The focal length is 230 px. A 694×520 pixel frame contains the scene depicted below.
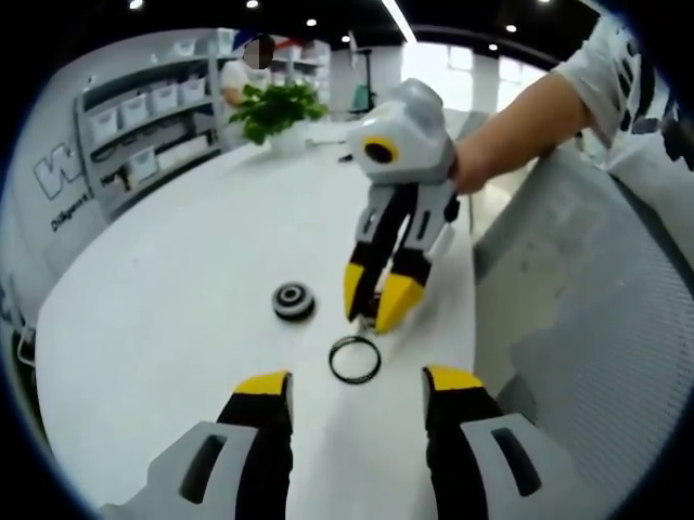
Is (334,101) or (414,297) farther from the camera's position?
(334,101)

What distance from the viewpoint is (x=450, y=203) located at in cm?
16.1

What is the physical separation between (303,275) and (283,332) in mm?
81

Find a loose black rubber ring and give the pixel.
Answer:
(356, 360)

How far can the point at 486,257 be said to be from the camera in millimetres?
292

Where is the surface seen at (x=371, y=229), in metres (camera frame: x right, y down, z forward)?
(0.014, -0.033, 0.202)

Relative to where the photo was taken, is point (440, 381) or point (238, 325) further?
point (238, 325)

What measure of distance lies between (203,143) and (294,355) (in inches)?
108.15

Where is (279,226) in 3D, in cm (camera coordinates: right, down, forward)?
(-12.5, -6.6, 36.0)

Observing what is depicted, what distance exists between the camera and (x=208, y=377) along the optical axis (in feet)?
0.55

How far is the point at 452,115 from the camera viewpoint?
361.3 cm

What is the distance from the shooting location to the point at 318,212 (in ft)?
1.28

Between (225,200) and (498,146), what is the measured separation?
54.8cm

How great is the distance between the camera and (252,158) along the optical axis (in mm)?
808

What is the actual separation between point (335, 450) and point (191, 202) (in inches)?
25.92

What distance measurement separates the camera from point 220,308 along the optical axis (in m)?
0.23

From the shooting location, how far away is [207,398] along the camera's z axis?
0.15 meters

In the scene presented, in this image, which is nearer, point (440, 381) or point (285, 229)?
point (440, 381)
